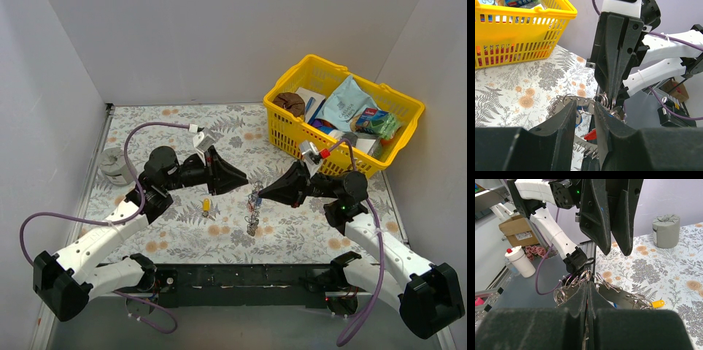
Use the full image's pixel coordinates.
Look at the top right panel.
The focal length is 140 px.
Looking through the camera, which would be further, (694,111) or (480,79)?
(694,111)

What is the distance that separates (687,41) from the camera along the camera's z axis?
0.356 metres

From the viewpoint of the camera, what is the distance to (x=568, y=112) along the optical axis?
10.6 cm

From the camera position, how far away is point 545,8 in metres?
0.503

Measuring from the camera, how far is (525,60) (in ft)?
1.783

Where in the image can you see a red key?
(591, 134)

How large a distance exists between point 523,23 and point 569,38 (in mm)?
351

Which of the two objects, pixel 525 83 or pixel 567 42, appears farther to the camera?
pixel 567 42

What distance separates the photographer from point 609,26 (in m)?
0.190

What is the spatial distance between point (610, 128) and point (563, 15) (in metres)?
0.450

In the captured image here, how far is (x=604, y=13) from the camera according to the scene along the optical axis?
19.5 centimetres

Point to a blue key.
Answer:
[578,117]

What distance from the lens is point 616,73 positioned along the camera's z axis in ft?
0.625

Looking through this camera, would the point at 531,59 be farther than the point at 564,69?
No

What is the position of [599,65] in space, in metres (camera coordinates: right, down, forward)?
(0.021, -0.035, 0.224)

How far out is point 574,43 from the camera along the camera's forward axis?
0.743 m

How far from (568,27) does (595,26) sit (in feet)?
0.443

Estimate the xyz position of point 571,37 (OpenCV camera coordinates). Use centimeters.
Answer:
(-7.5, -25.4, 72.1)

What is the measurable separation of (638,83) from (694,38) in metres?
0.194
